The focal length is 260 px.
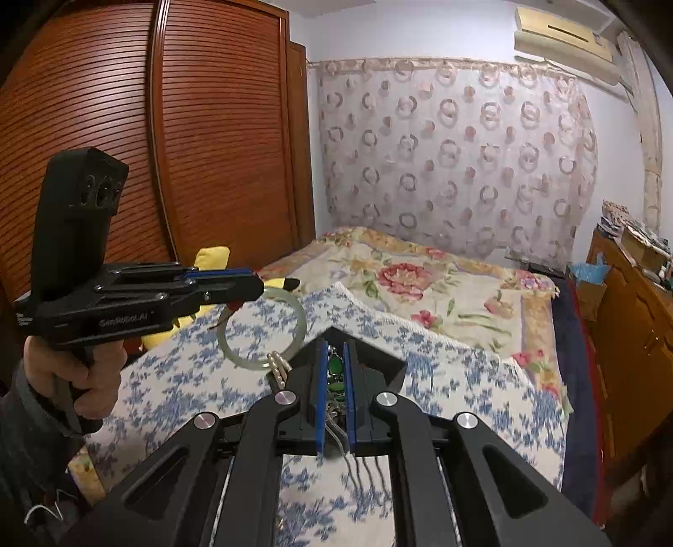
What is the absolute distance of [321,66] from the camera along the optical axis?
169.8 cm

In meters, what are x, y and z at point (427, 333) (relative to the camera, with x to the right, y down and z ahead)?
(0.305, 0.164, 0.809)

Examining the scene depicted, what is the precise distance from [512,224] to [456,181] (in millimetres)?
545

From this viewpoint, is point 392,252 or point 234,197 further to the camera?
point 392,252

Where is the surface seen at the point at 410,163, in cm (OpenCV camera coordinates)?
(59.0, -95.3, 182.3)

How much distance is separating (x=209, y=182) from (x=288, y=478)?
101.5 centimetres

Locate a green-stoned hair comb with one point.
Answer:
(335,365)

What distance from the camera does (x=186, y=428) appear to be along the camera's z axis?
6.0cm

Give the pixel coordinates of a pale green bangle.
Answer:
[261,326]

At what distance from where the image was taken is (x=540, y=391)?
0.284 metres

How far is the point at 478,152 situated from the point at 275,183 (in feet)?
4.778

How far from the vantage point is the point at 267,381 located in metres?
0.358

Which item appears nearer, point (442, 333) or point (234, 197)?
point (442, 333)

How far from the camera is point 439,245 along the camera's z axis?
2025 millimetres

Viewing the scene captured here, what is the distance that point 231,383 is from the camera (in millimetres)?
353

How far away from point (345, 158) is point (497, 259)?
154.0cm

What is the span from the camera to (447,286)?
1076 millimetres

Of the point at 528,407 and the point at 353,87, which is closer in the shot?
the point at 528,407

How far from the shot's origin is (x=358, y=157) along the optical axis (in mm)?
2010
